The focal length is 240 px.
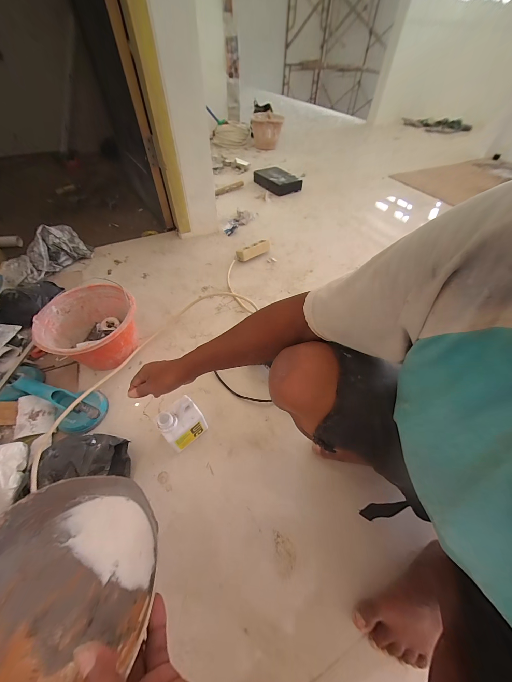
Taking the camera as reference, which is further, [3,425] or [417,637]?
[3,425]

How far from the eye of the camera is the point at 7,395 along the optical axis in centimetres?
64.6

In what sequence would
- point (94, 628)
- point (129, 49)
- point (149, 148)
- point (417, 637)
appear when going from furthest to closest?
point (149, 148) → point (129, 49) → point (417, 637) → point (94, 628)

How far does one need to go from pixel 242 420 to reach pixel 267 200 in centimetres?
149.6

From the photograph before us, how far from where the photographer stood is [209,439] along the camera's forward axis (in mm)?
622

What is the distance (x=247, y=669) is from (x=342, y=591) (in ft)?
0.645

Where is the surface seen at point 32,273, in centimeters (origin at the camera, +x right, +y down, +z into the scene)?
(-89.9, -27.2, 98.8)

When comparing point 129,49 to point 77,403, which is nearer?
point 77,403

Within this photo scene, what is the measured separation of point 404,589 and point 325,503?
0.575 ft

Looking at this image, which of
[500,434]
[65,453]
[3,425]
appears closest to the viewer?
[500,434]

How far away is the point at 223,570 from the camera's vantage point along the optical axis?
18.38 inches

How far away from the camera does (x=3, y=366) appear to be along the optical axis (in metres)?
0.728

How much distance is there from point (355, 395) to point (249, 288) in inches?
30.32

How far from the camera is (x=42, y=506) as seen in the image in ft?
0.939

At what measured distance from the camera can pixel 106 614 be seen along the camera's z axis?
0.242 meters

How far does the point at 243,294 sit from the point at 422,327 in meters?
0.815

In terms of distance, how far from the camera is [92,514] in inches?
11.88

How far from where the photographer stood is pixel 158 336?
0.846m

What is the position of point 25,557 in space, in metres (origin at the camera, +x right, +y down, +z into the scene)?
(-0.249, 0.234, 0.264)

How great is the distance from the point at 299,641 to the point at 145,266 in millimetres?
1252

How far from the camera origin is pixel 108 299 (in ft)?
2.615

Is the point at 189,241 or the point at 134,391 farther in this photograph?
the point at 189,241

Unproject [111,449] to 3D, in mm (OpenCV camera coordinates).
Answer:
(-320, 240, 541)
